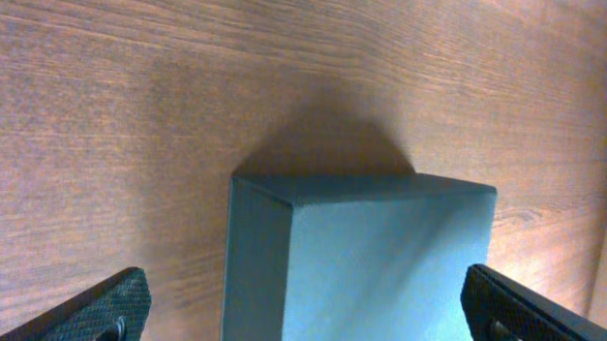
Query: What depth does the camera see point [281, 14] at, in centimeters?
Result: About 23.8 centimeters.
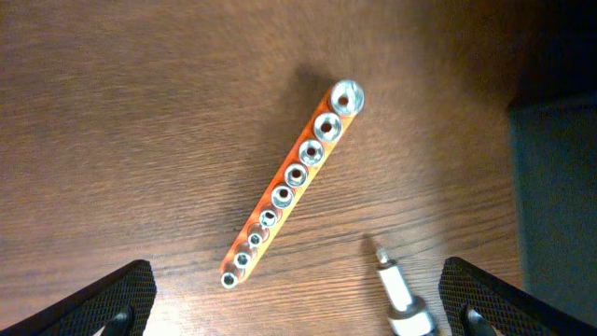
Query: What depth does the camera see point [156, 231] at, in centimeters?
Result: About 17.4 centimeters.
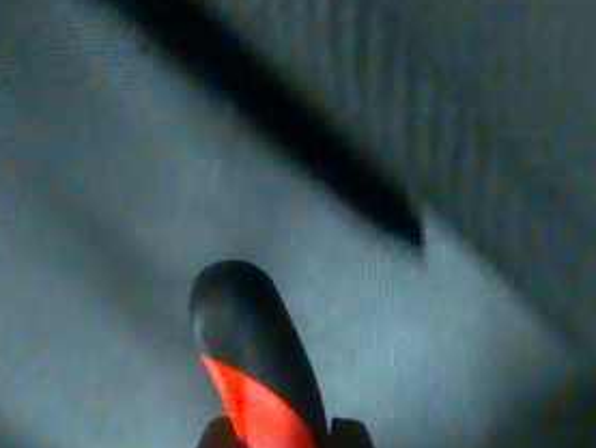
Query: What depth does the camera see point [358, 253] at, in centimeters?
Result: About 12.1 centimeters.
